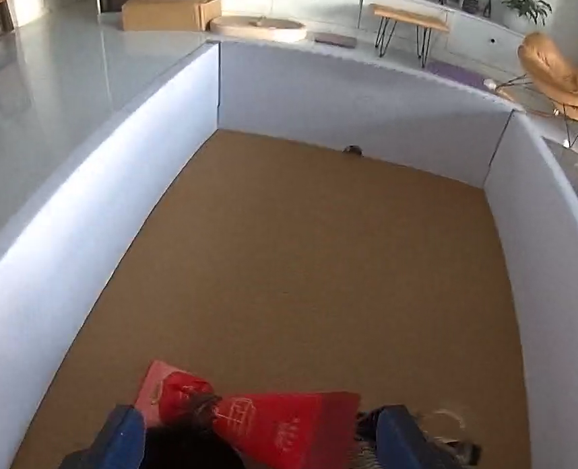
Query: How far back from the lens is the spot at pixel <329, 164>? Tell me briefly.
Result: The spot at pixel <329, 164> is at a depth of 0.376 meters.
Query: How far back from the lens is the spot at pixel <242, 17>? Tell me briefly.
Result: The spot at pixel <242, 17> is at a depth of 2.596 meters.
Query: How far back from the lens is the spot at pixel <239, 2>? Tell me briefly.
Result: The spot at pixel <239, 2> is at a depth of 2.607 meters.
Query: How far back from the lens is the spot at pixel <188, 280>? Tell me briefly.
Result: The spot at pixel <188, 280> is at a depth of 0.259 meters.
